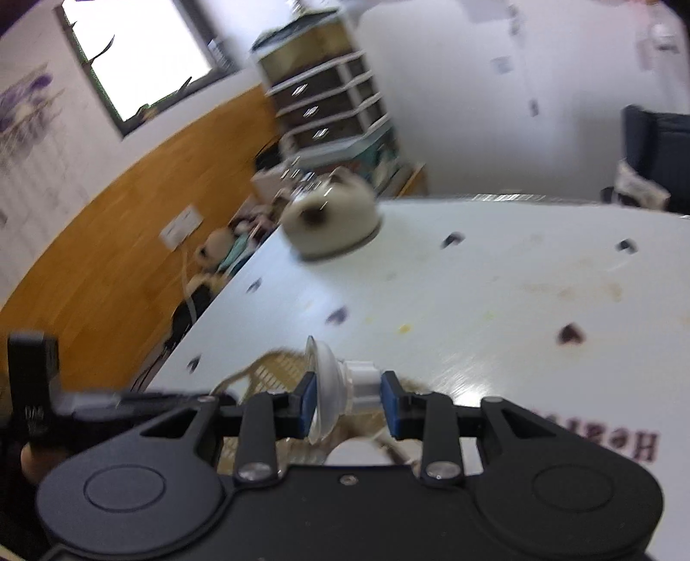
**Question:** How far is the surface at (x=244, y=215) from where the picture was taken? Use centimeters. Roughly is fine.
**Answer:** 124

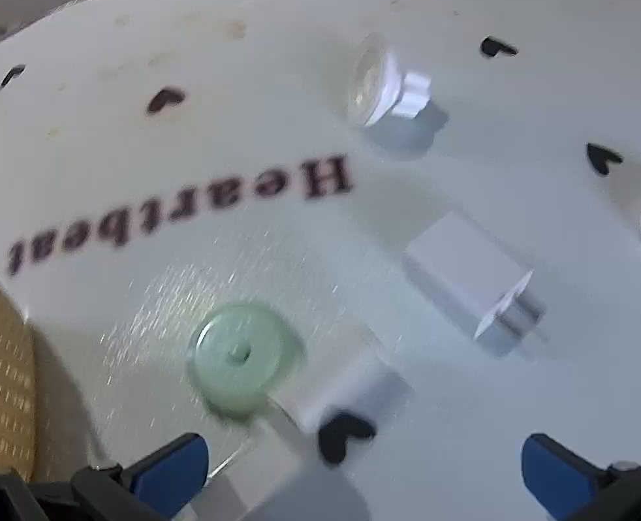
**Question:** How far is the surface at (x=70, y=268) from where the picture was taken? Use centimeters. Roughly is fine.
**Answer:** 26

